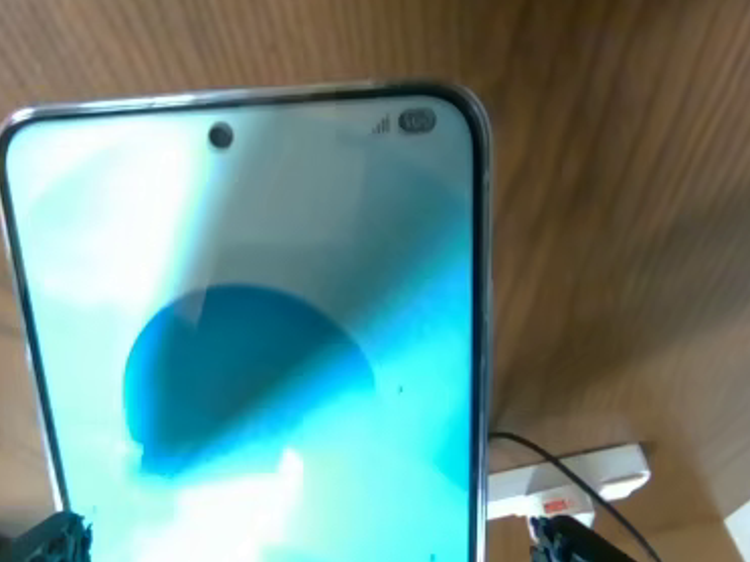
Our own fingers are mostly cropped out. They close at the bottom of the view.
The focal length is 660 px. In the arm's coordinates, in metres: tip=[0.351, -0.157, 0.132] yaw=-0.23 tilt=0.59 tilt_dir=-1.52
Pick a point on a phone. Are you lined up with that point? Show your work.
Phone: at (253, 320)
Spot straight below the gripper: (292, 497)
Error right in the image ≈ -0.002 m
Error up in the image ≈ 0.020 m
Image right, in the arm's axes = (cos(yaw), sin(yaw)) = (cos(-0.23), sin(-0.23)) = (0.974, -0.228)
Image up, in the arm's axes = (-sin(yaw), cos(yaw)) = (0.228, 0.974)
Move = error right · image right + error up · image up = -0.002 · (0.974, -0.228) + 0.020 · (0.228, 0.974) = (0.003, 0.020) m
New position = tip + move = (0.351, -0.157) + (0.003, 0.020) = (0.354, -0.137) m
Distance to move = √(0.003² + 0.020²) = 0.02022 m
Lined up (within 0.02 m)? 0.02022 ≥ 0.02, so no
